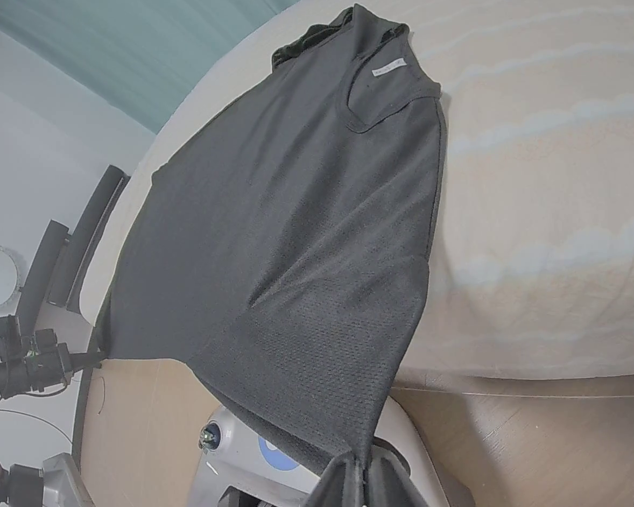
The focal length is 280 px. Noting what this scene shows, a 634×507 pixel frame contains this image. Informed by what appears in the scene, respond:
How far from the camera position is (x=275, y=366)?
0.450 feet

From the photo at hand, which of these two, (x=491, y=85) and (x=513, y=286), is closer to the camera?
(x=513, y=286)

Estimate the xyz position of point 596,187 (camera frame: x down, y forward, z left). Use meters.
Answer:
(-0.040, 0.096, -0.131)

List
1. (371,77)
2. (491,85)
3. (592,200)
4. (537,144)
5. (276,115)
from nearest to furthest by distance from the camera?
(592,200) → (537,144) → (491,85) → (371,77) → (276,115)

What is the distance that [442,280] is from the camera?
0.464 feet

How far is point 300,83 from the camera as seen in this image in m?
0.341

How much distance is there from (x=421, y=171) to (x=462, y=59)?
0.135 meters

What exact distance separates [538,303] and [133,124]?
10.229 feet

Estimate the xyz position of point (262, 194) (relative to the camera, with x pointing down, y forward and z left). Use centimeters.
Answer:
(-5.0, 24.1, 4.6)

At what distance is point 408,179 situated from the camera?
0.519 ft

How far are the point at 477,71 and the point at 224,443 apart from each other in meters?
0.551

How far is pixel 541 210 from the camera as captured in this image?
0.111 meters

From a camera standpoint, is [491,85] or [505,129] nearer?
[505,129]

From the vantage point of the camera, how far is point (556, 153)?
4.49 inches

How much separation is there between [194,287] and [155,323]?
80 millimetres

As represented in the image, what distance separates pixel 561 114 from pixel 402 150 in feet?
0.325

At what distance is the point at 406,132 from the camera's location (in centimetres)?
17.3

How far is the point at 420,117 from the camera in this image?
17.5 cm

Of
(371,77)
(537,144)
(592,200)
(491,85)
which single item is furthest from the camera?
(371,77)

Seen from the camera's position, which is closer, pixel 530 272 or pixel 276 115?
pixel 530 272

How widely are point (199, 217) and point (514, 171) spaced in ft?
0.990

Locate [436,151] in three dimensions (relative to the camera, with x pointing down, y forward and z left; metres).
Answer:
(-0.064, 0.158, -0.070)

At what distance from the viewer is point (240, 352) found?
0.160m
